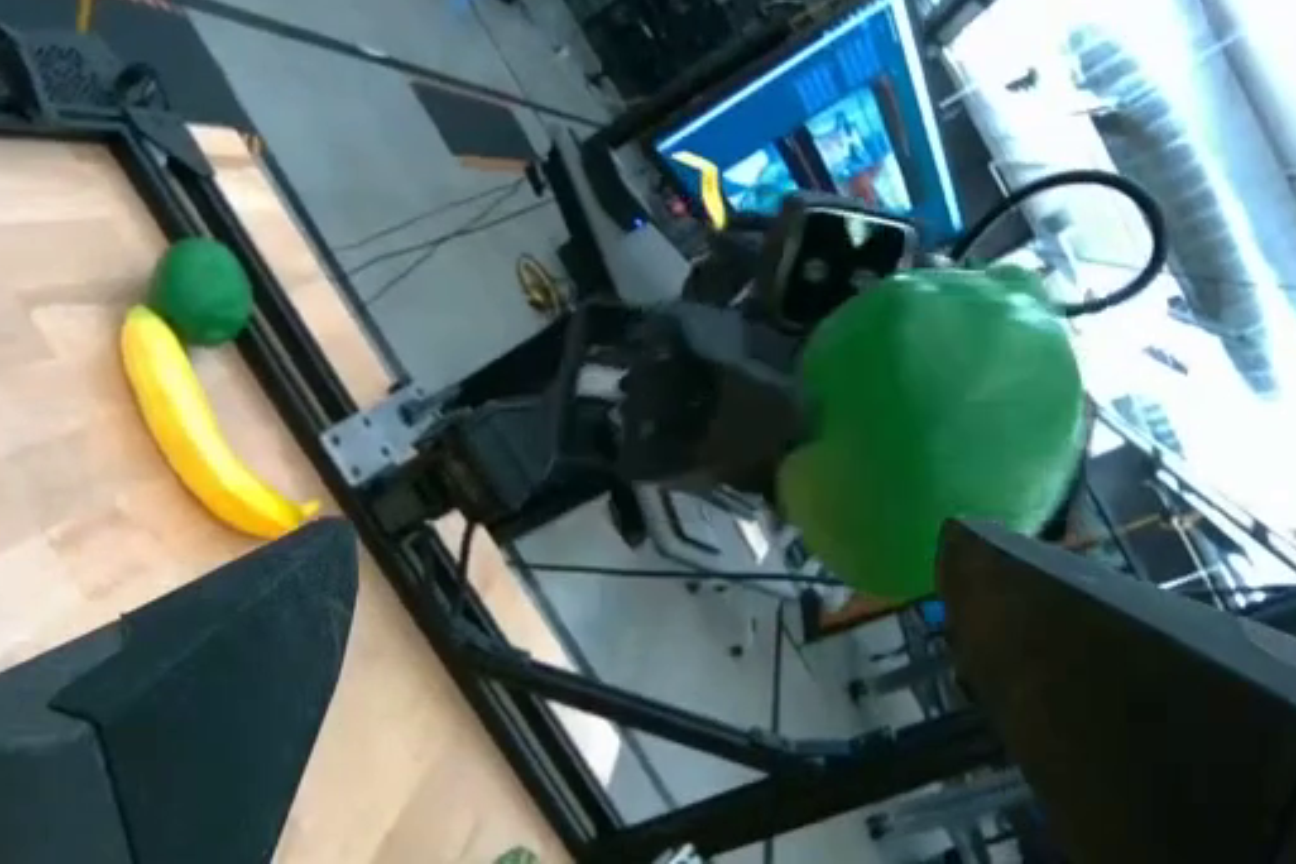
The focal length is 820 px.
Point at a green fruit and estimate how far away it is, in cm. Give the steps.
Position in the image: (203, 289)
Opposite edges: (165, 255), (242, 331)
Apparent size = √((242 − 165)² + (331 − 255)²) = 108 px
Physical size ≈ 7.2 cm
Depth = focal length × physical size / apparent size = 820 × 7.2 / 108 = 54.7 cm
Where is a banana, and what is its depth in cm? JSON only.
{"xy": [203, 423], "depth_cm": 53.6}
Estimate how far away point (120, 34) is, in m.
2.069
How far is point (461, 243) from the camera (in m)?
3.300
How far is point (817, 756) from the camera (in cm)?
62.4
